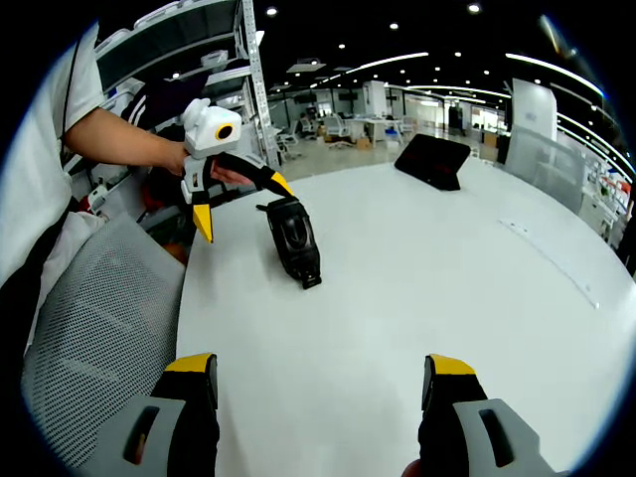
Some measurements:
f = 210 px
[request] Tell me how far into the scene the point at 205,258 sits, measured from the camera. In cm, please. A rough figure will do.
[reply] roughly 32 centimeters
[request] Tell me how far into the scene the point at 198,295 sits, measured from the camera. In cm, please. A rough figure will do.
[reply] roughly 26 centimeters
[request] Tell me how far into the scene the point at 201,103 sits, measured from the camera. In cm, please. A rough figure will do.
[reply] roughly 19 centimeters
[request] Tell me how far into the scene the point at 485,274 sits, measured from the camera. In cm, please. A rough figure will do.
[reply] roughly 22 centimeters
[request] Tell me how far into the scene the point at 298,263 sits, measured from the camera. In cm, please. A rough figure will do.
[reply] roughly 25 centimeters
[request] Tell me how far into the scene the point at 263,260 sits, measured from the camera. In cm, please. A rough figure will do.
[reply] roughly 29 centimeters
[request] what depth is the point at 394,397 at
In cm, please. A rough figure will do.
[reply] roughly 14 centimeters
